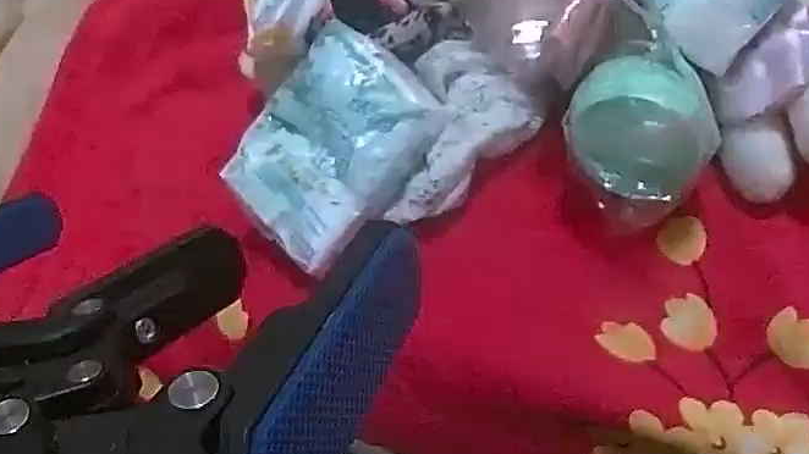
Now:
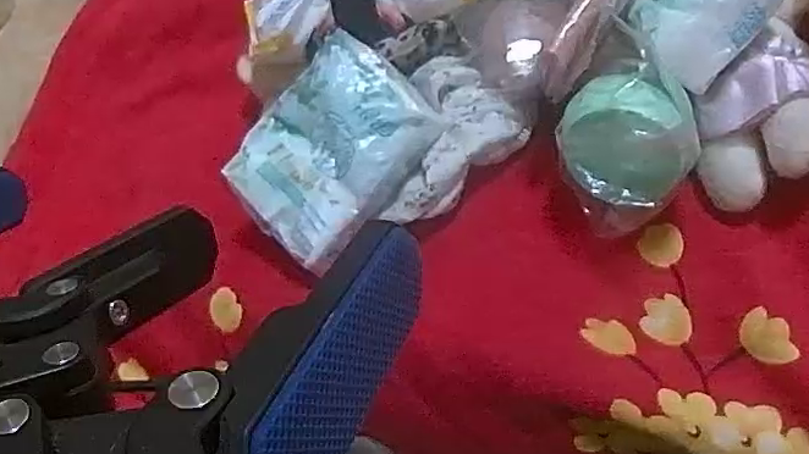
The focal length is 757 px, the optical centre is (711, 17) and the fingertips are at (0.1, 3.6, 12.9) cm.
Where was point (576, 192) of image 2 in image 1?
[588, 186]
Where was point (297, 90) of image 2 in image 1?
[292, 86]
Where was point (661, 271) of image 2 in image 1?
[683, 269]
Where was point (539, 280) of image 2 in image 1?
[551, 280]
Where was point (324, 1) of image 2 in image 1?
out of view
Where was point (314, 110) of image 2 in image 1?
[309, 106]
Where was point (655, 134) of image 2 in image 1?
[668, 124]
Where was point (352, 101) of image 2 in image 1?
[348, 96]
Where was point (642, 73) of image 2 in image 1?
[653, 55]
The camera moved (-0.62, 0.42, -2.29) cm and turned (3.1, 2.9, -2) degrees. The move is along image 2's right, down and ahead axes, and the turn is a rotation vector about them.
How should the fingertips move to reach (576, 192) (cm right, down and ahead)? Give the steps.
Same point in image 1: (588, 186)
Lens distortion: small
Corrected for the turn = (588, 186) rotated by (-3.1, -2.9, 2) degrees = (540, 226)
Shift in x = 540 - 576 = -36 px
Pixels from centre = 540 - 711 = -171 px
Depth = (focal length * move right - pixels from centre * move ahead) / shift = (757 * (-0.62) - (-171) * (-2.29)) / (-36) = (-469.34 - 391.59) / (-36) = -860.93 / (-36) = 23.9 cm
Right of the camera: about -4.4 cm
Down from the camera: about 5.7 cm
From the fingertips = (right, down, depth) - fingertips = (-4.4, 5.7, 23.9) - (0.1, 3.6, 12.9) = (-4.5, 2.1, 11.0) cm
Would closing now pinch that exact spot? no
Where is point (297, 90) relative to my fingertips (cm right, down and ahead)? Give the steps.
Same point in image 1: (292, 86)
Lens distortion: large, but it mostly cancels out here
Corrected for the turn = (292, 86) rotated by (-3.1, -2.9, 2) degrees = (235, 114)
Shift in x = 235 - 297 = -62 px
Pixels from centre = 235 - 711 = -476 px
Depth = (focal length * move right - pixels from centre * move ahead) / shift = (757 * (-0.62) - (-476) * (-2.29)) / (-62) = (-469.34 - 1090.04) / (-62) = -1559.38 / (-62) = 25.2 cm
Right of the camera: about -15.5 cm
Down from the camera: about 2.7 cm
From the fingertips = (right, down, depth) - fingertips = (-15.5, 2.7, 25.2) - (0.1, 3.6, 12.9) = (-15.6, -0.9, 12.3) cm
Would closing now pinch that exact spot? no
